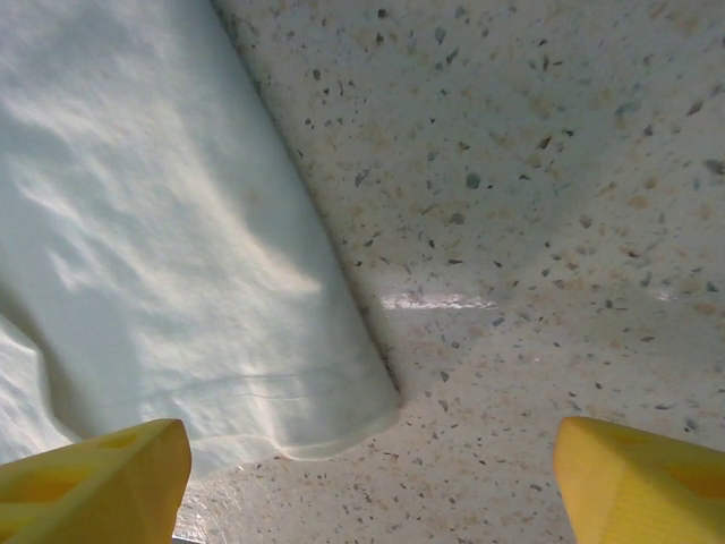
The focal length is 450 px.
Depth check: which is nearer the camera, the point at (62, 299) or the point at (372, 303)?
point at (372, 303)
Guess how far the point at (684, 87) is from the lens. (in mm) Number only.
89
Is it the point at (202, 426) or the point at (486, 177) that's closer to the camera?
point at (486, 177)
Estimate depth: the point at (640, 343). (in mm) Number only.
110
